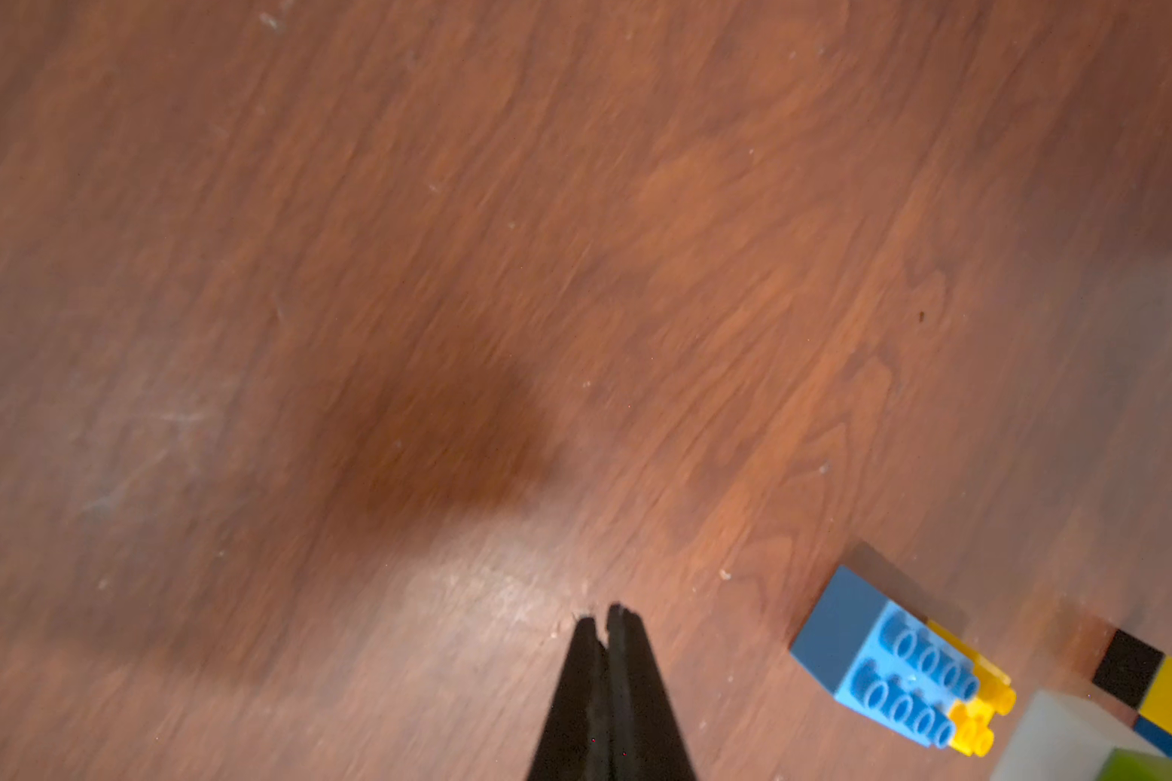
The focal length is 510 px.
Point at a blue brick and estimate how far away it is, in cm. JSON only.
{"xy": [865, 647], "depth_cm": 14.8}
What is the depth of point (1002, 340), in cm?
17.7
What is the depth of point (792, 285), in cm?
13.3
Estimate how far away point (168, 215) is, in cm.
7.8
